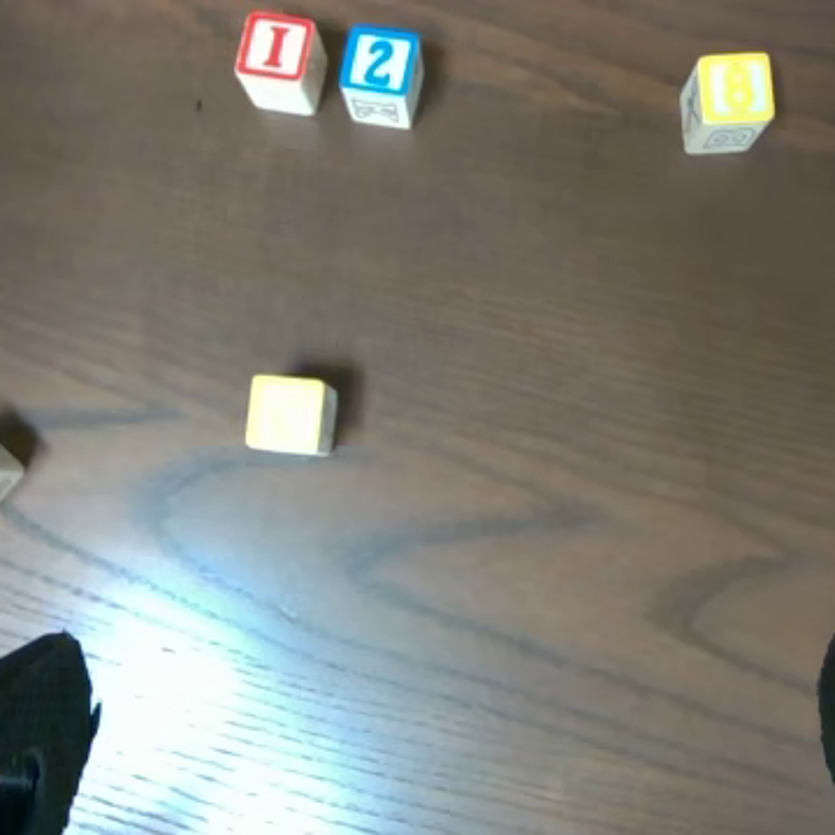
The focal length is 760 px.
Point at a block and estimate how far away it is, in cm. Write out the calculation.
Location: (731, 89)
Opposite edges: (723, 54), (730, 151)
Size in pixels = √((730 − 723)² + (151 − 54)²) = 97 px
Real size ≈ 4.0 cm
Depth = focal length × real size ÷ size in pixels = 760 × 4.0 ÷ 97 = 31.3 cm
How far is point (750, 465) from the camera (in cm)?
32.6
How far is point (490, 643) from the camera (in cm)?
32.4
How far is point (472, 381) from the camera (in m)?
0.336
